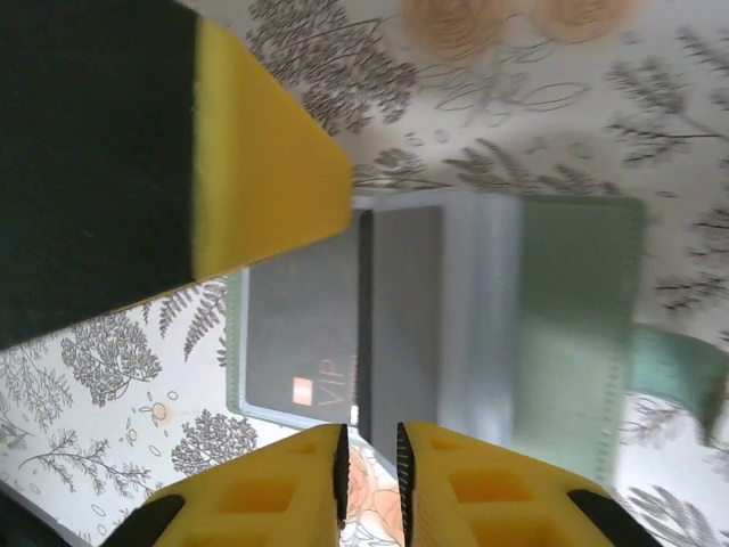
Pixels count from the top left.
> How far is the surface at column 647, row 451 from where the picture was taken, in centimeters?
Roughly 14.6 centimeters.
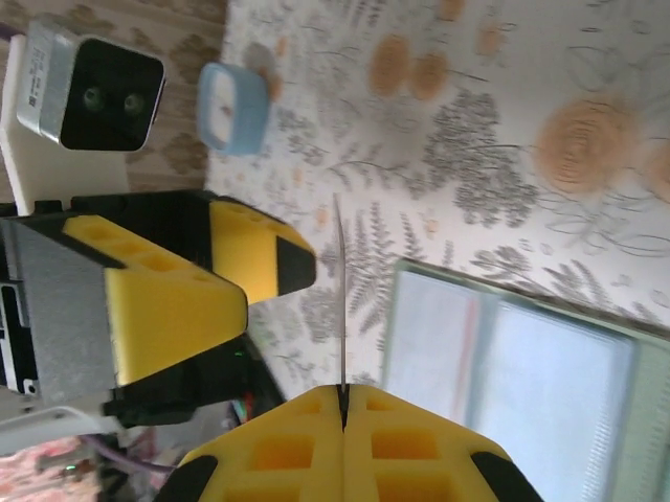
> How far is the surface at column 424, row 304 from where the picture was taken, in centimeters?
Roughly 25.3 centimeters.
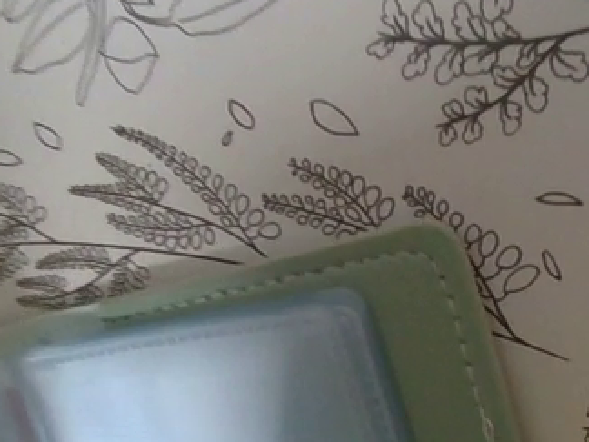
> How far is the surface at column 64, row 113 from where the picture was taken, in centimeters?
Roughly 11.0 centimeters.
